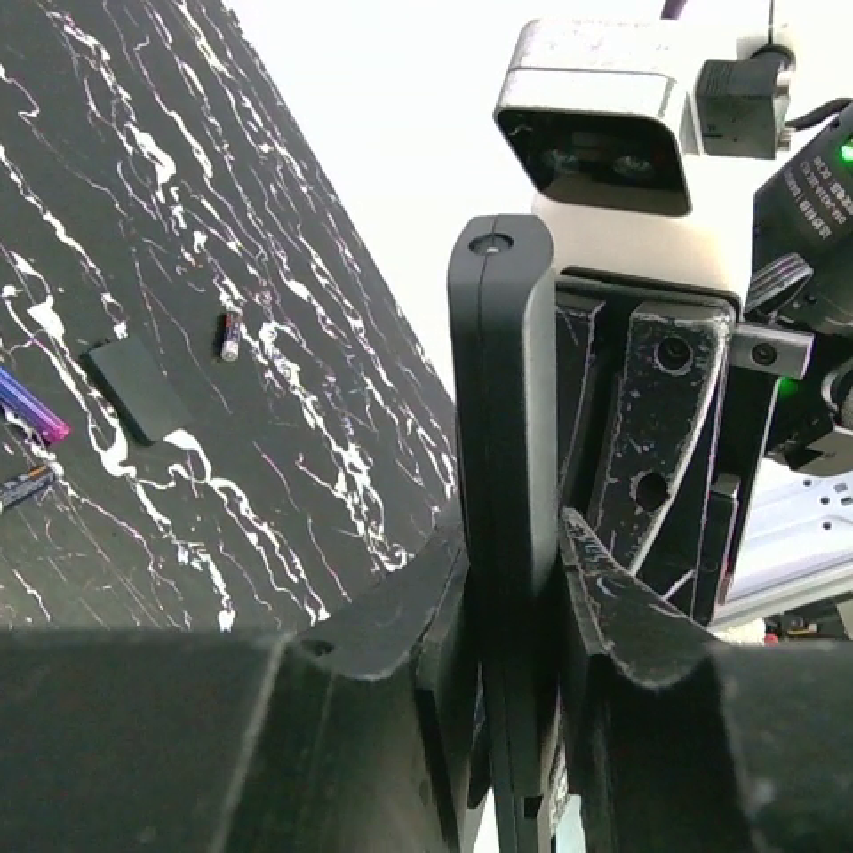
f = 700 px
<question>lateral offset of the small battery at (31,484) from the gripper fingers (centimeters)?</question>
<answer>20.7 cm to the left.</answer>
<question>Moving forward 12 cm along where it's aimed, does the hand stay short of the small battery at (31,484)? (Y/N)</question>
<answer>N.</answer>
